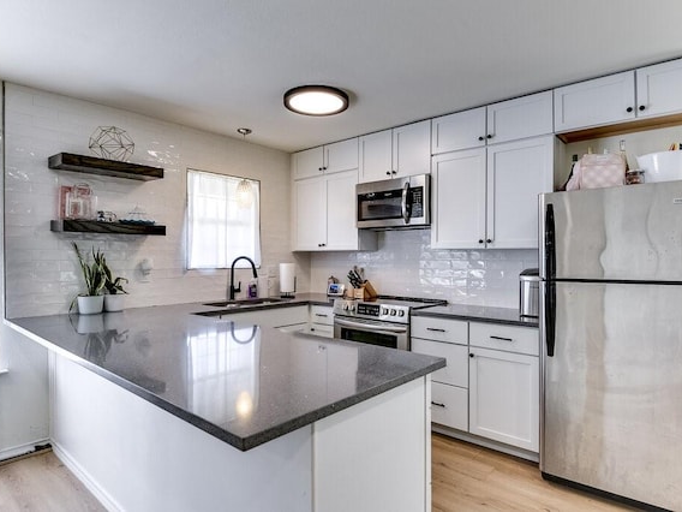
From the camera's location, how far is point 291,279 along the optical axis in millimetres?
4207

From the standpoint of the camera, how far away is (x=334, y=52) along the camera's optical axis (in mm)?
2251

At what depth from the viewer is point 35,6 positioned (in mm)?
1850

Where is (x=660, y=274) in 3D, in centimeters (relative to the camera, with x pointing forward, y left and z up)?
(204, -159, -9)

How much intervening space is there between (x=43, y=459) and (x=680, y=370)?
3705 millimetres

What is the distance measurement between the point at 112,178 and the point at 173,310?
1.09m

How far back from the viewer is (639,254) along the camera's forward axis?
2087mm

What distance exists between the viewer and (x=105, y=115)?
309cm

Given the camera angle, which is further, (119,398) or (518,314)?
(518,314)

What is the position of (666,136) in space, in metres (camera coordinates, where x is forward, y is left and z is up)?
(2.57, -2.04, 0.75)

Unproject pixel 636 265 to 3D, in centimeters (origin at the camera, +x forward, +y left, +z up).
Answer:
(210, -151, -5)

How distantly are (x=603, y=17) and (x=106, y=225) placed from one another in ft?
10.2

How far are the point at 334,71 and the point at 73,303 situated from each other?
236cm

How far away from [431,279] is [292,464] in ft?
8.80

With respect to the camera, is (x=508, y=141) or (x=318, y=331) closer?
(x=508, y=141)

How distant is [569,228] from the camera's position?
7.55 ft

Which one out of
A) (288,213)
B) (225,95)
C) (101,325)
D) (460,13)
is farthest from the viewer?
(288,213)

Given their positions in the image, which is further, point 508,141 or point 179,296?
point 179,296

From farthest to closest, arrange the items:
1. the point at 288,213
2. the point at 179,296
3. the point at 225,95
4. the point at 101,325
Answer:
the point at 288,213 > the point at 179,296 > the point at 225,95 > the point at 101,325

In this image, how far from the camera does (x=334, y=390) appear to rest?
1208 mm

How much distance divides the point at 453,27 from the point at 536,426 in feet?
7.61

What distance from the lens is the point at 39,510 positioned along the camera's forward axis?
7.16 feet

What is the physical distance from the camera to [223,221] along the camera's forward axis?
12.7ft
